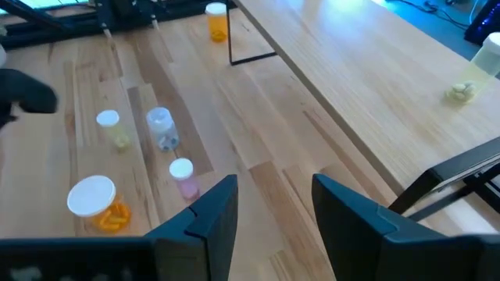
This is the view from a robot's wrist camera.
Suppose someone at the camera is told the little pink bottle at (x=183, y=177) is leftward of the wide white cap at (x=97, y=204). Were they told the truth?
[A] no
[B] yes
Answer:
A
If the image centre were the origin and the x-axis pointed left, would the wide white cap at (x=97, y=204)'s x value be negative or positive?
[A] negative
[B] positive
Answer:
B
